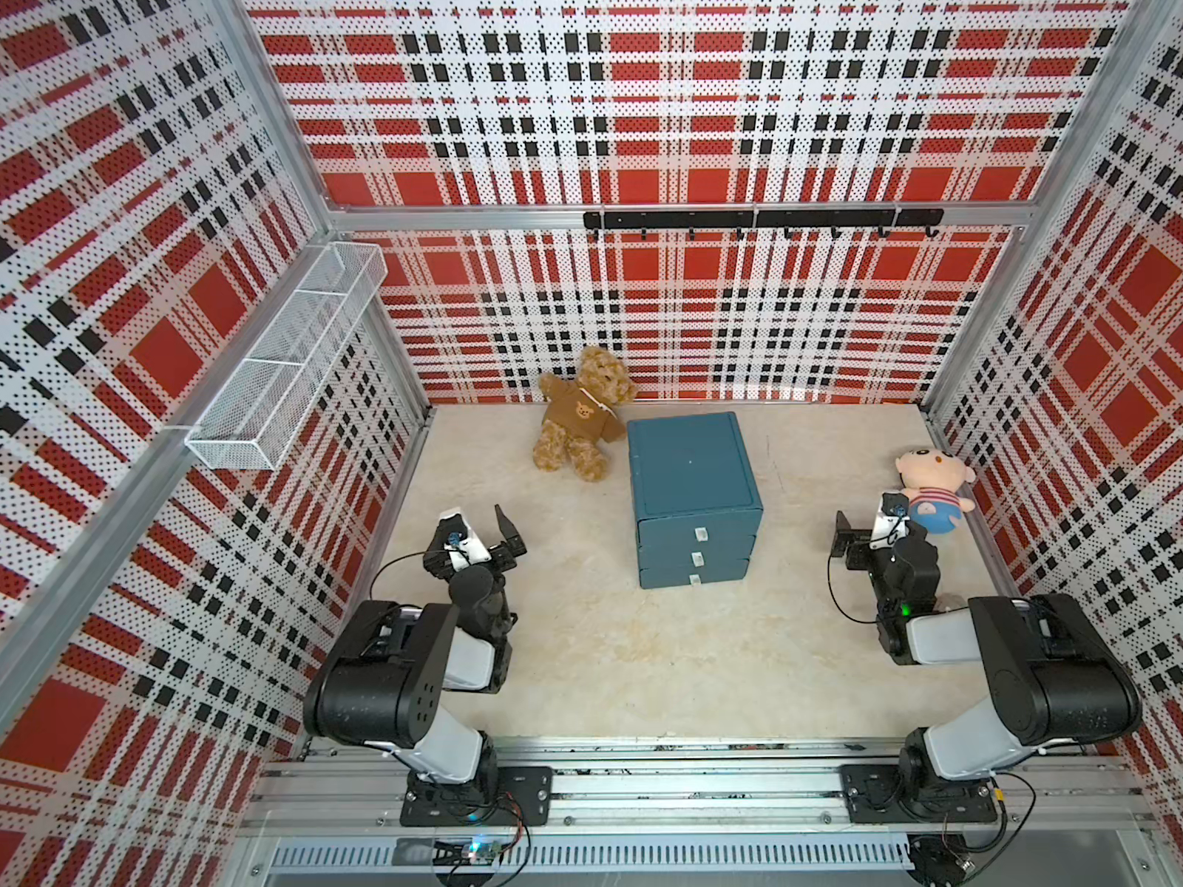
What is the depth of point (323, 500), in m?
0.927
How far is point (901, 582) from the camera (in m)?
0.731
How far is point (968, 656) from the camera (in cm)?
57.9
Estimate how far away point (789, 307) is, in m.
1.102
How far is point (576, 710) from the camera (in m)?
0.834
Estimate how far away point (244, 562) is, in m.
0.743
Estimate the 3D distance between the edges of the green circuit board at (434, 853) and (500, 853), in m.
0.111
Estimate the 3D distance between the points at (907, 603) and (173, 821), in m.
0.936
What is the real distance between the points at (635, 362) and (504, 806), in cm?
85.6
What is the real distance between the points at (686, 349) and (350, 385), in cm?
67.3
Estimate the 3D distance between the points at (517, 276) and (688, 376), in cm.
43.6
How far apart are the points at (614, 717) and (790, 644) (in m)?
0.308
